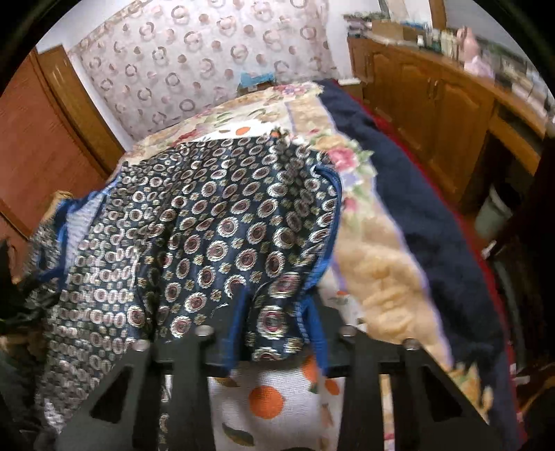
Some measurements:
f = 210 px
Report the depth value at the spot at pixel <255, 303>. about 10.8 cm
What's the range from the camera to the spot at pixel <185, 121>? about 108.7 cm
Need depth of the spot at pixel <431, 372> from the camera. about 4.6 cm
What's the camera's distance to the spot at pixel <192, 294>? about 13.0 cm
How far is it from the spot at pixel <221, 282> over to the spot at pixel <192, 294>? about 2.3 cm
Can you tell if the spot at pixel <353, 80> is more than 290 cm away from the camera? nope
